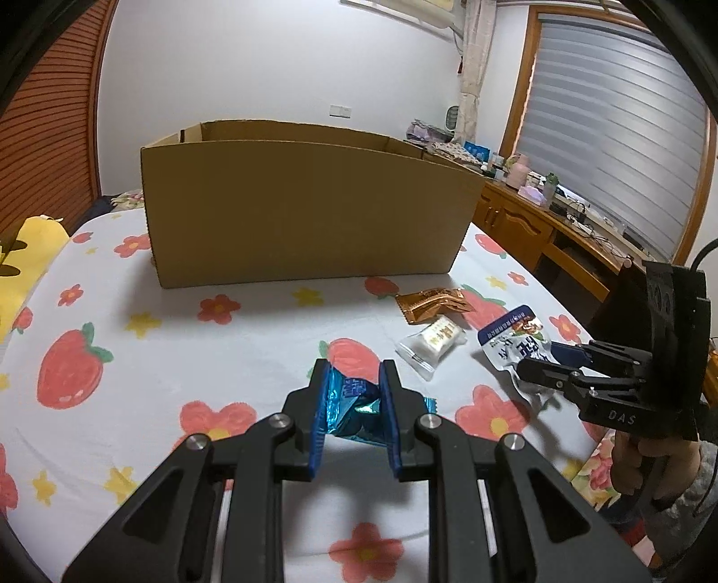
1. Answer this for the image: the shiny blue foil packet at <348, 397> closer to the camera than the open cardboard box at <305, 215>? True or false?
True
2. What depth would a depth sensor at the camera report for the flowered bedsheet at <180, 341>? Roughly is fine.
Estimated at 6 inches.
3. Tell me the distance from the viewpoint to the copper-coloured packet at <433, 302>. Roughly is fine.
Maybe 9 inches.
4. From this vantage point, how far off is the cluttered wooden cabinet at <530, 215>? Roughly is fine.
Roughly 46 inches.
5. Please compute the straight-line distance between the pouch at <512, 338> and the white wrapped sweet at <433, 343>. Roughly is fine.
My estimate is 3 inches.
